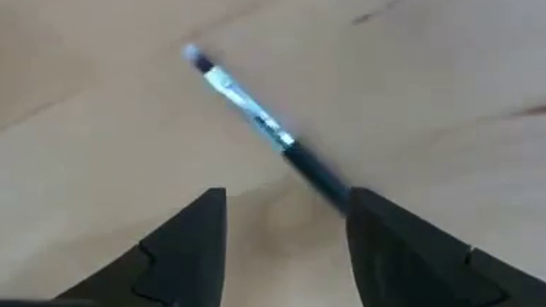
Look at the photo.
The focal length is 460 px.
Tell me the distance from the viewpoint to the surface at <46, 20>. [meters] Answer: About 0.125 m.
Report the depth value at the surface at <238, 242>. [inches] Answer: About 5.5 in.
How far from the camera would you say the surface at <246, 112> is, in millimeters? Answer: About 124 mm.
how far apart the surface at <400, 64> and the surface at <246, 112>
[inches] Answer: About 1.6 in.
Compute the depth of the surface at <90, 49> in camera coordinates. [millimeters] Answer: About 125 mm.
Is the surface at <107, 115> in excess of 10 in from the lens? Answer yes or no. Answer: No.
